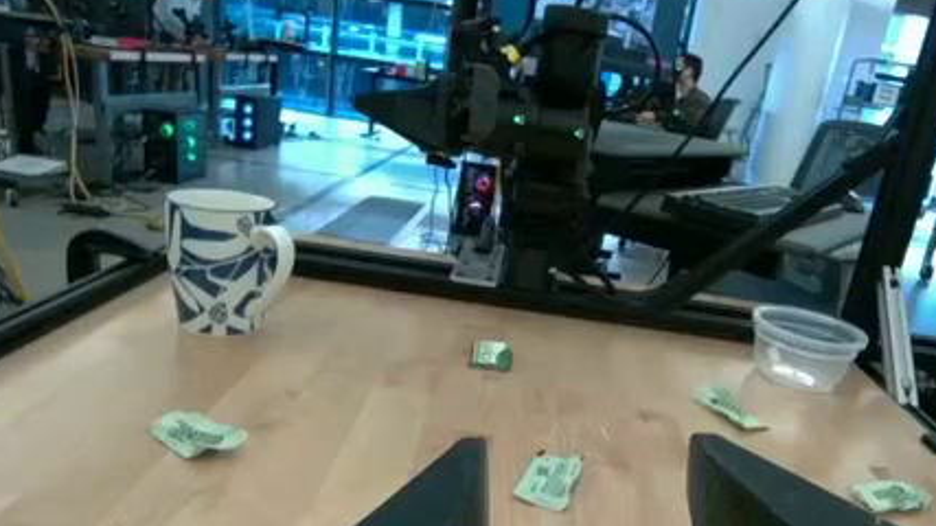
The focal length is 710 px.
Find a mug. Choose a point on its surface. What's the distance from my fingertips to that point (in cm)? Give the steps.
Where the fingertips would meet: at (584, 458), depth ≈ 11.0 cm
Mug: at (229, 239), depth ≈ 54.9 cm
Ahead = object depth − fingertip depth = 54.9 − 11.0 = 43.9 cm
Right of the fingertips ≈ -23.5 cm
Down from the fingertips ≈ -9.2 cm
Distance = √(ahead² + right² + down²) = √(43.9² + (-23.5)² + (-9.2)²) = 50.6 cm
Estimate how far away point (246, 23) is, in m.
4.466
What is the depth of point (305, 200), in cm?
355.4
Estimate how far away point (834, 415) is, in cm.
62.1
